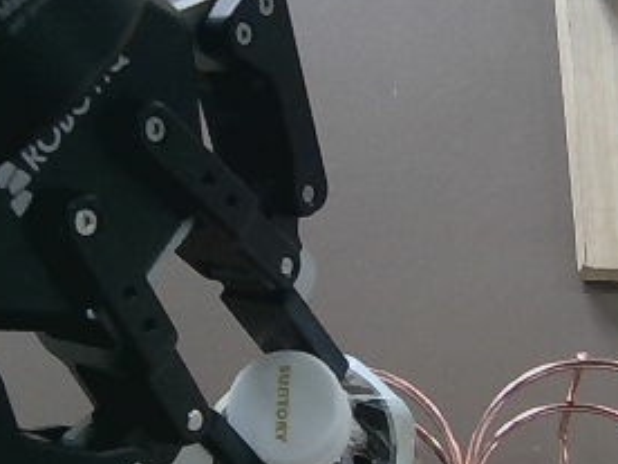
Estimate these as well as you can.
<question>How far away from the viewer does the spot at pixel x=14, y=254 sit?
A: 33.9 centimeters B: 20.7 centimeters</question>
<answer>B</answer>
<question>Which is nearest the camera out of the spot at pixel x=504, y=30 and the spot at pixel x=460, y=429?
A: the spot at pixel x=504, y=30 B: the spot at pixel x=460, y=429</question>
<answer>B</answer>
<question>Which one is less deep in the scene, the spot at pixel x=148, y=63 or the spot at pixel x=616, y=229?
A: the spot at pixel x=616, y=229 B: the spot at pixel x=148, y=63</question>
<answer>B</answer>
<question>Looking at this photo, what's the depth of the spot at pixel x=88, y=323?
A: 22.5 centimeters B: 10.3 centimeters</question>
<answer>A</answer>
<question>From where this photo was taken, how far away is the spot at pixel x=336, y=247?
A: 52.3 centimeters B: 110.4 centimeters C: 76.0 centimeters</question>
<answer>A</answer>
<question>how far apart the spot at pixel x=616, y=229 and the spot at pixel x=148, y=63
A: 72.2 centimeters B: 33.0 centimeters</question>
<answer>B</answer>
<question>How far is the spot at pixel x=14, y=254 to the spot at pixel x=504, y=30?
A: 75.1 centimeters B: 134.8 centimeters C: 41.8 centimeters D: 23.3 centimeters</question>
<answer>C</answer>
